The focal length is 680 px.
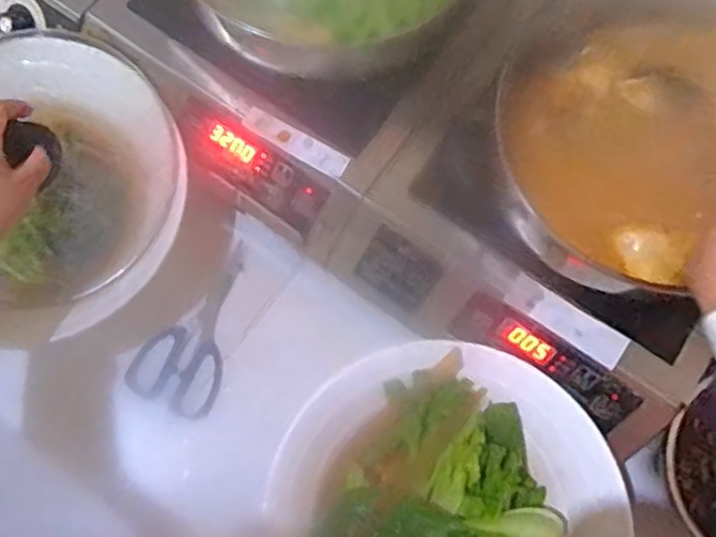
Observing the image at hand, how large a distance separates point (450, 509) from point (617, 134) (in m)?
0.354

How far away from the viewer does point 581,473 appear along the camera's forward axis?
1.973 ft

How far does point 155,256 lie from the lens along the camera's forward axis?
0.614 metres

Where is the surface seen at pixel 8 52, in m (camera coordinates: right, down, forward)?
(-0.344, -0.212, 0.648)

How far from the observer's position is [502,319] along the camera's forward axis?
2.074 feet

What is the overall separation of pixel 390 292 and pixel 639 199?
0.231 m

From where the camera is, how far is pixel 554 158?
0.620m

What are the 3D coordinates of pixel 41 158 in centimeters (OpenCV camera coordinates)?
(-27.2, -9.4, 56.7)

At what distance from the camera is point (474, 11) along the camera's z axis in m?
0.712

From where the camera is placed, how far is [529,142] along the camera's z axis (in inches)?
24.68

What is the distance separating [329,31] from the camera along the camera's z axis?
2.043 feet

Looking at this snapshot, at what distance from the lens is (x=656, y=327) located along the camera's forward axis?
0.593m

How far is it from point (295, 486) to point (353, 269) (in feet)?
0.709

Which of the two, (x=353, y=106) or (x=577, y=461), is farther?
(x=353, y=106)

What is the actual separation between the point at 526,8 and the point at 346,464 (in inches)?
19.10

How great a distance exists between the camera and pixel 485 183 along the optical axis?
1.922ft

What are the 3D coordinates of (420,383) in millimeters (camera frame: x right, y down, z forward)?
(54, 102, 612)

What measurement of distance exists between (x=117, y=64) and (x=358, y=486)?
0.459 meters

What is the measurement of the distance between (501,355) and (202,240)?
0.327 m

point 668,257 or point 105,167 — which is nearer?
point 668,257
